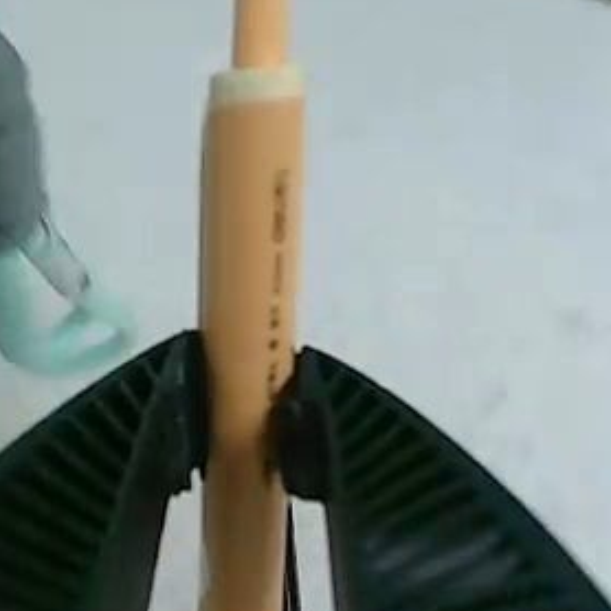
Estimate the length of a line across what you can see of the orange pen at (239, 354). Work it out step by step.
True size ≈ 1.2 cm
Opposite edges: (205, 353), (293, 356)
Size in pixels = √((293 − 205)² + (356 − 353)²) = 88 px
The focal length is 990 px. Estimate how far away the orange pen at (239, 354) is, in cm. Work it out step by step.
Distance = focal length × true size ÷ size in pixels = 990 × 1.2 ÷ 88 = 13.5 cm
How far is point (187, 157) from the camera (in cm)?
35.9
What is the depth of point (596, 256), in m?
0.36
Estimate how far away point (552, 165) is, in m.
0.38
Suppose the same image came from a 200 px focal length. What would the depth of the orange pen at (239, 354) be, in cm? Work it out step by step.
Distance = focal length × true size ÷ size in pixels = 200 × 1.2 ÷ 88 = 2.7 cm
